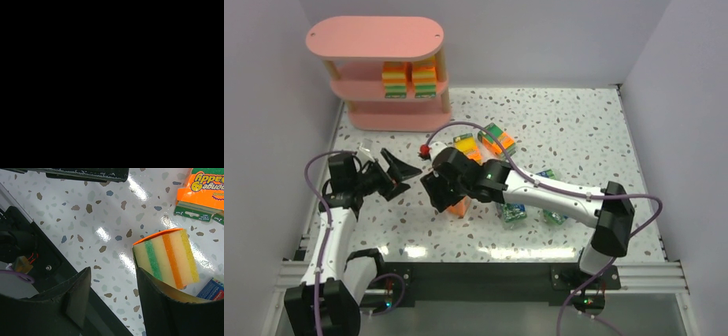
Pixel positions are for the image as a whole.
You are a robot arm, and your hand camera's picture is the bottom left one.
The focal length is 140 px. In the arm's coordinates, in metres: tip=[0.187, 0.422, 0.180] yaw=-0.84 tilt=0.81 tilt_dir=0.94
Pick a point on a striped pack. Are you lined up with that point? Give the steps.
Striped pack: at (164, 259)
Where the gripper would land if lowered vertically: (130, 255)
Gap right in the image ≈ 0.055 m
Gap up in the image ≈ 0.011 m (measured in the arm's xy plane; from this camera angle, the point appears below the landing spot)
Image right, in the arm's axes = (cos(yaw), sin(yaw)) = (cos(-0.84), sin(-0.84)) = (0.667, -0.745)
Image up, in the arm's axes = (-sin(yaw), cos(yaw)) = (0.745, 0.667)
Move = gap right × image right + gap up × image up = 0.055 × (0.667, -0.745) + 0.011 × (0.745, 0.667) = (0.045, -0.034) m
New position = tip + move = (0.187, 0.422) + (0.045, -0.034) = (0.232, 0.388) m
Distance to move = √(0.045² + (-0.034)²) = 0.056 m
Lined up (within 0.02 m)? 0.056 ≥ 0.02, so no
